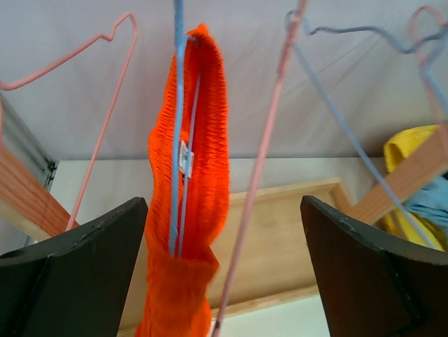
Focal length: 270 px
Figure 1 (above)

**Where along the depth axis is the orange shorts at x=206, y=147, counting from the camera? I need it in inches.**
12.5 inches.

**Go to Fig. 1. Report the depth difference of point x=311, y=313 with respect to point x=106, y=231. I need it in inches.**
16.5 inches.

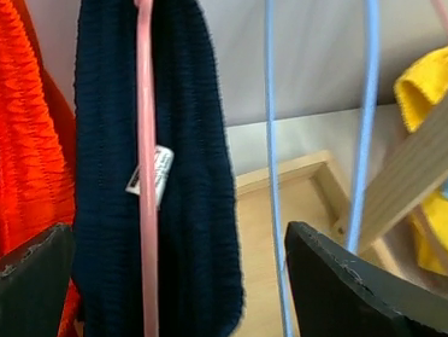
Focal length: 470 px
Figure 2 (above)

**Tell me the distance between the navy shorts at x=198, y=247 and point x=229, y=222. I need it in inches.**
0.8 inches.

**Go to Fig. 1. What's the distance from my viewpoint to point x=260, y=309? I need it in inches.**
20.3 inches.

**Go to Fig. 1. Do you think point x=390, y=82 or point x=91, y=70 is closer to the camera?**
Point x=91, y=70.

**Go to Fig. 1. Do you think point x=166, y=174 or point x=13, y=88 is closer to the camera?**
Point x=166, y=174.

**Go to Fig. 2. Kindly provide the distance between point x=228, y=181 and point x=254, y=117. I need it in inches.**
19.3 inches.

